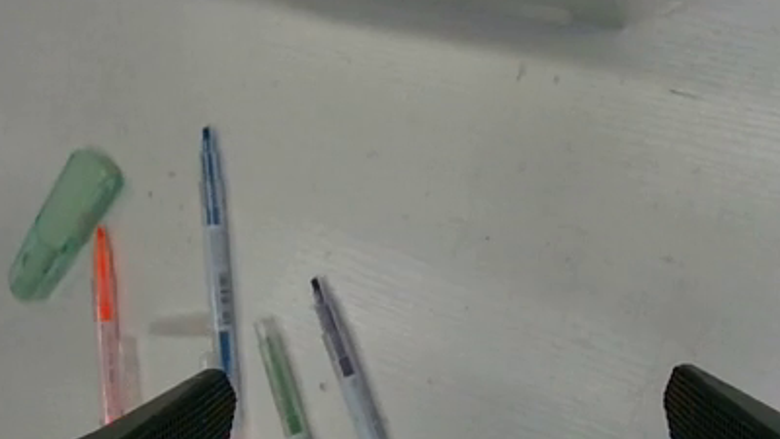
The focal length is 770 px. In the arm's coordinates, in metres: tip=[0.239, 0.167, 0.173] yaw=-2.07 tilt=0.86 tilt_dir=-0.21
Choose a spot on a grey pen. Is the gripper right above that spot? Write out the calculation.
Grey pen: at (369, 430)
Where the gripper would land: (584, 290)
Error right in the image ~ -0.091 m
Error up in the image ~ -0.063 m
Image right, in the arm's axes = (cos(yaw), sin(yaw)) = (cos(-2.07), sin(-2.07)) = (-0.479, -0.878)
Image up, in the arm's axes = (-sin(yaw), cos(yaw)) = (0.878, -0.479)
Move = error right * image right + error up * image up = -0.091 * (-0.479, -0.878) + (-0.063) * (0.878, -0.479) = (-0.012, 0.110) m
Target = tip + move = (0.239, 0.167) + (-0.012, 0.110) = (0.227, 0.277) m
Distance to move = sqrt((-0.012)**2 + 0.110**2) = 0.111 m
Lined up (within 0.02 m)? 0.111 >= 0.02, so no
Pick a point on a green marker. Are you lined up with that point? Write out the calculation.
Green marker: at (65, 223)
Where the gripper would land: (584, 290)
Error right in the image ~ -0.246 m
Error up in the image ~ 0.027 m
Image right, in the arm's axes = (cos(yaw), sin(yaw)) = (cos(-2.07), sin(-2.07)) = (-0.479, -0.878)
Image up, in the arm's axes = (-sin(yaw), cos(yaw)) = (0.878, -0.479)
Move = error right * image right + error up * image up = -0.246 * (-0.479, -0.878) + 0.027 * (0.878, -0.479) = (0.142, 0.203) m
Target = tip + move = (0.239, 0.167) + (0.142, 0.203) = (0.381, 0.370) m
Distance to move = sqrt(0.142**2 + 0.203**2) = 0.248 m
Lined up (within 0.02 m)? 0.248 >= 0.02, so no
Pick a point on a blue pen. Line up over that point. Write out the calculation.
Blue pen: at (217, 262)
Where the gripper would land: (584, 290)
Error right in the image ~ -0.164 m
Error up in the image ~ 0.008 m
Image right, in the arm's axes = (cos(yaw), sin(yaw)) = (cos(-2.07), sin(-2.07)) = (-0.479, -0.878)
Image up, in the arm's axes = (-sin(yaw), cos(yaw)) = (0.878, -0.479)
Move = error right * image right + error up * image up = -0.164 * (-0.479, -0.878) + 0.008 * (0.878, -0.479) = (0.086, 0.140) m
Target = tip + move = (0.239, 0.167) + (0.086, 0.140) = (0.325, 0.307) m
Distance to move = sqrt(0.086**2 + 0.140**2) = 0.164 m
Lined up before the move (within 0.02 m)? 0.164 >= 0.02, so no
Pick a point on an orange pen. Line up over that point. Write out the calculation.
Orange pen: at (108, 328)
Where the gripper would land: (584, 290)
Error right in the image ~ -0.229 m
Error up in the image ~ -0.025 m
Image right, in the arm's axes = (cos(yaw), sin(yaw)) = (cos(-2.07), sin(-2.07)) = (-0.479, -0.878)
Image up, in the arm's axes = (-sin(yaw), cos(yaw)) = (0.878, -0.479)
Move = error right * image right + error up * image up = -0.229 * (-0.479, -0.878) + (-0.025) * (0.878, -0.479) = (0.088, 0.213) m
Target = tip + move = (0.239, 0.167) + (0.088, 0.213) = (0.327, 0.380) m
Distance to move = sqrt(0.088**2 + 0.213**2) = 0.230 m
Lined up before the move (within 0.02 m)? 0.230 >= 0.02, so no
